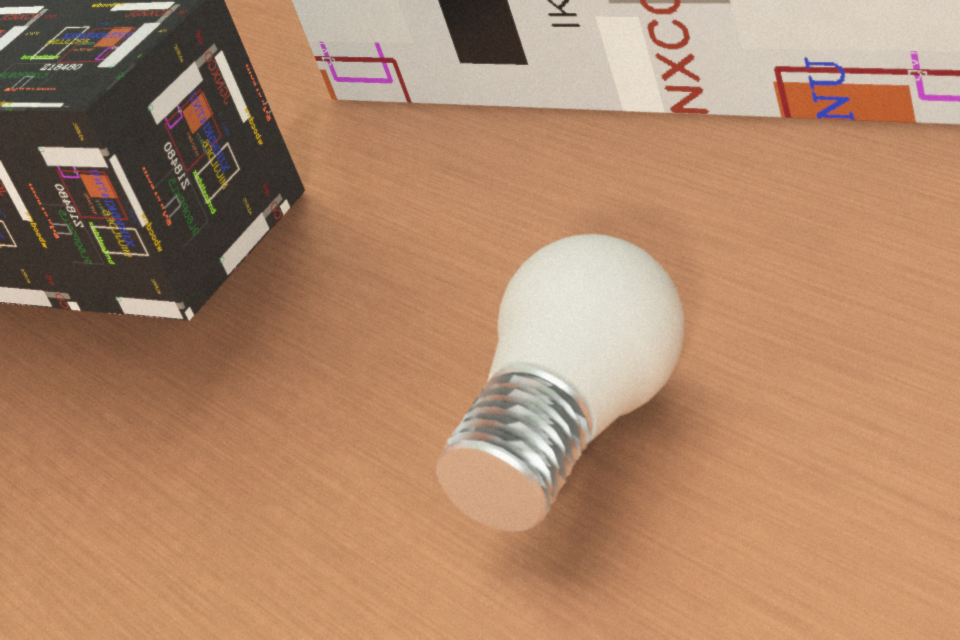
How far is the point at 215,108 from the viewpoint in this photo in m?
0.499

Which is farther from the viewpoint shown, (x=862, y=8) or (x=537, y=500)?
(x=862, y=8)

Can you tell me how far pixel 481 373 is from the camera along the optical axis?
0.437 meters

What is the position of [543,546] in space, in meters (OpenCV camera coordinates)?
(0.014, 0.048, 0.382)

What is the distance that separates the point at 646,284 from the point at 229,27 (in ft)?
0.567

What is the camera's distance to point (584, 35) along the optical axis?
0.506 meters

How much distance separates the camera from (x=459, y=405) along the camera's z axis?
43.0 cm

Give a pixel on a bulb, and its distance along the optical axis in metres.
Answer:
(561,374), 0.375 metres

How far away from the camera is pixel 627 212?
47.5 centimetres

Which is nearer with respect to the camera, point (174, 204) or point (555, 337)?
point (555, 337)

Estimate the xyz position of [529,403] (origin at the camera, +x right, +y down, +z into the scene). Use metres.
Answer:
(0.010, 0.017, 0.371)

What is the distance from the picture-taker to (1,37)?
51.4 cm

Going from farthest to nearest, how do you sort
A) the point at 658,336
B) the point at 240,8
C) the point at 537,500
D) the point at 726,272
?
the point at 240,8 → the point at 726,272 → the point at 658,336 → the point at 537,500

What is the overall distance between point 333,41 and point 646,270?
0.669ft

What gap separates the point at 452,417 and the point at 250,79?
0.453 ft

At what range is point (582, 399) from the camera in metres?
0.376

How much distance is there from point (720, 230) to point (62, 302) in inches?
7.68

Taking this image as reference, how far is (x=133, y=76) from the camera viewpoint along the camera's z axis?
1.546 feet
